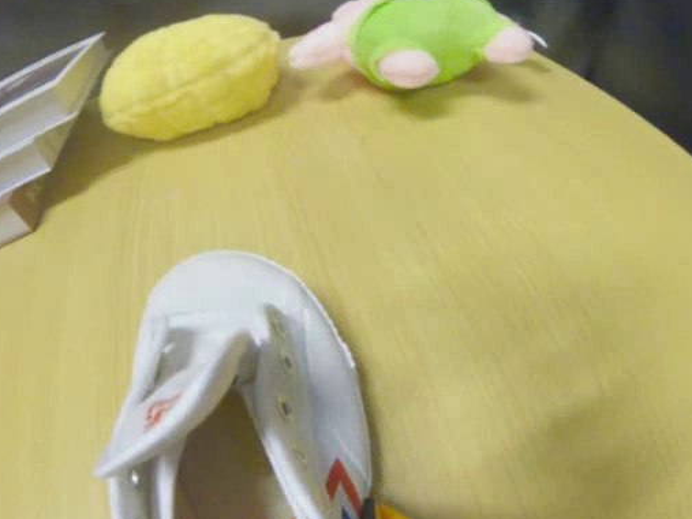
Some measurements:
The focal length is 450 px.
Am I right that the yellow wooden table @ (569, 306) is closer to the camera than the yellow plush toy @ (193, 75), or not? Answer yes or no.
yes
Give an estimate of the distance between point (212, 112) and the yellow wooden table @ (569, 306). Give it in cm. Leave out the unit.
30.9
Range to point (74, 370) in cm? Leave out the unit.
20.8
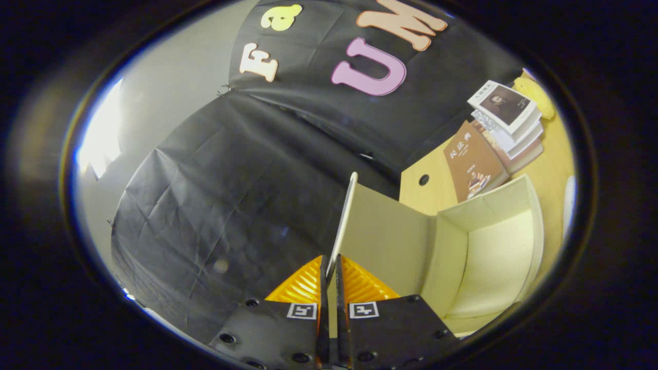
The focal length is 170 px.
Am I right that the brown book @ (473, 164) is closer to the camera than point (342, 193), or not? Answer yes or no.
yes
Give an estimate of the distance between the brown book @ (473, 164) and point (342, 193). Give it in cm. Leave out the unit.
54.3
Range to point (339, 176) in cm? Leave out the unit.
79.4
